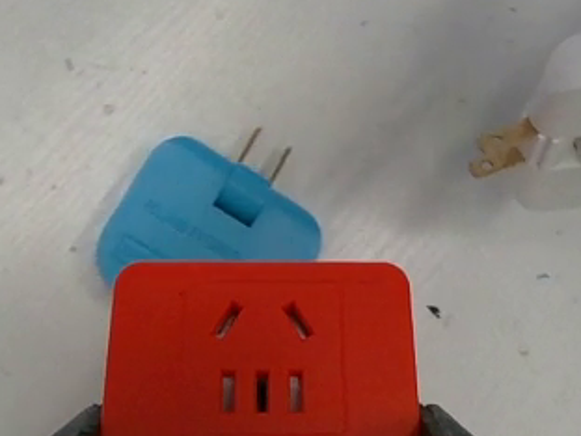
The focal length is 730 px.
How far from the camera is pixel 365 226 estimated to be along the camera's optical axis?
268mm

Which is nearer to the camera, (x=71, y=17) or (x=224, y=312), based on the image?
(x=224, y=312)

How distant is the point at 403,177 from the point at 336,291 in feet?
0.452

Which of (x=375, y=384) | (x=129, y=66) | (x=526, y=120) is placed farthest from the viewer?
(x=129, y=66)

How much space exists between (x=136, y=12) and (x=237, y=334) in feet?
0.498

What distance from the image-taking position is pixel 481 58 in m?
0.291

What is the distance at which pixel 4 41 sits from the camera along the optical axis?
24.0cm

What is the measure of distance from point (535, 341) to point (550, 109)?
12.0 cm

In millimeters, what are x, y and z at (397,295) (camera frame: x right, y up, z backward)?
(21, -16, -144)

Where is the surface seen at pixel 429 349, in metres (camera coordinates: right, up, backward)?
(0.052, -0.050, -0.269)

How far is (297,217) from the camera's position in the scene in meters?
0.244

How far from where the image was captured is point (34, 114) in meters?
0.239

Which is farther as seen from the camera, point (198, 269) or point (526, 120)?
point (526, 120)

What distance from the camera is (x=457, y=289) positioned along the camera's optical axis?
0.903 feet

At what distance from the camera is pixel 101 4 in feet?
0.821

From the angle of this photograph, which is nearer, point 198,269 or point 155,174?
point 198,269

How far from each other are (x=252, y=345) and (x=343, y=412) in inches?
0.85

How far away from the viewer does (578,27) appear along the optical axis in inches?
12.09

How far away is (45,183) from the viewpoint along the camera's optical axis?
0.237 meters

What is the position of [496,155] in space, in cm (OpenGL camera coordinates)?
(5.9, 1.8, -21.0)

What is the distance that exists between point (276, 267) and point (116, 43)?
0.443 feet

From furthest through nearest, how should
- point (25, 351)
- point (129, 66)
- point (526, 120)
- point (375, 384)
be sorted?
point (129, 66), point (25, 351), point (526, 120), point (375, 384)

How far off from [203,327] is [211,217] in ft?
0.321
